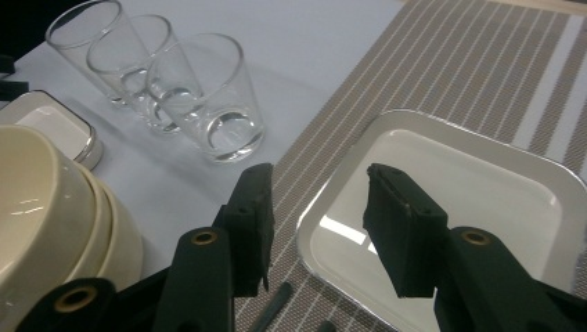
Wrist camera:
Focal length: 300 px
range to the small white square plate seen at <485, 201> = 21.3 centimeters
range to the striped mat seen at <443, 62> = 28.7 centimeters
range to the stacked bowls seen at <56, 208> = 13.8 centimeters
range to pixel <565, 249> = 19.0 centimeters
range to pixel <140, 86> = 24.2 centimeters
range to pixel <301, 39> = 34.1 centimeters
